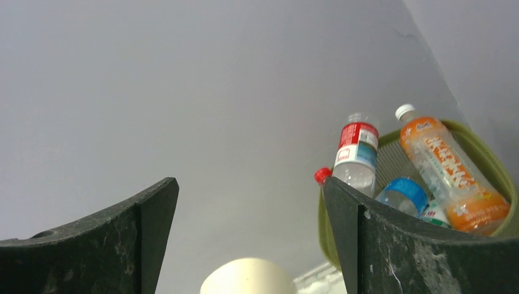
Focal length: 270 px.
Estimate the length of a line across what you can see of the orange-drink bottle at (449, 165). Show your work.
Physical size ≈ 6.2 cm
Edge pixels: (427, 184), (465, 153)
Size in the image = √((465 − 427)² + (184 − 153)²) = 49 px
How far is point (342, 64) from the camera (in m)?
0.495
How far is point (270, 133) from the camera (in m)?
0.556
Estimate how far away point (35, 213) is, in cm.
61.7
